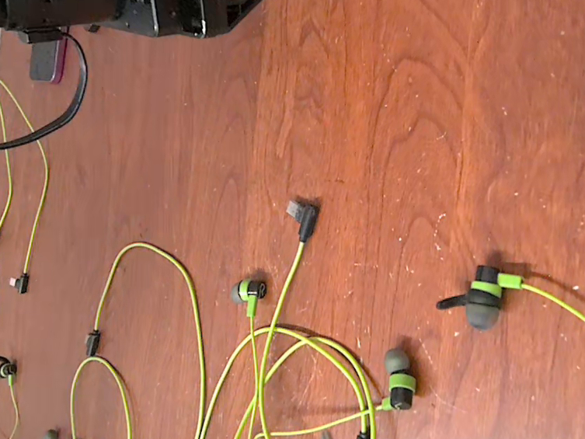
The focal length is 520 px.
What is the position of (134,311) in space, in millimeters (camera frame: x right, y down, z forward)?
(-117, 64, 418)

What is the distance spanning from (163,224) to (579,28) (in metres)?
0.298

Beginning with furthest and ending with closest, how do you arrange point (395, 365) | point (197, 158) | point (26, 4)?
point (197, 158)
point (26, 4)
point (395, 365)

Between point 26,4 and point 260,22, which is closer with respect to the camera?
point 26,4

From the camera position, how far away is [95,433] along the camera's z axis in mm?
449

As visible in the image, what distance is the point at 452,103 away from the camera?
228 millimetres

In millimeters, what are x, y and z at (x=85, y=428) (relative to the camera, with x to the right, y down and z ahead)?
(-167, 160, 464)

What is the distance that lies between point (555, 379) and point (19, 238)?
55.7cm

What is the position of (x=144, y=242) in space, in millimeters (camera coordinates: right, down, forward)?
(-109, 15, 412)

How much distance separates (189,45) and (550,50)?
26.2cm

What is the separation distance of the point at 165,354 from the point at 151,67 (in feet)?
0.667

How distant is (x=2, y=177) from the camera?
0.642m

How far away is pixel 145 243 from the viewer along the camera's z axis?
16.11 inches

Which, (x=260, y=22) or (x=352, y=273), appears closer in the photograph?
(x=352, y=273)

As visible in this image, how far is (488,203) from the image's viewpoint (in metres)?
0.213

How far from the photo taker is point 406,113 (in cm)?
24.6

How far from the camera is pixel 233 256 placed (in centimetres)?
33.6

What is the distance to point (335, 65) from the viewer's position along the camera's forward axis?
0.282 metres

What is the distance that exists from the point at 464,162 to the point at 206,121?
7.85 inches

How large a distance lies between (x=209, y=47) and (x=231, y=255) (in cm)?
13.6

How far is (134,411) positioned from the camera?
40.9cm

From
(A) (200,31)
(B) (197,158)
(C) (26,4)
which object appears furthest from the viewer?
(B) (197,158)
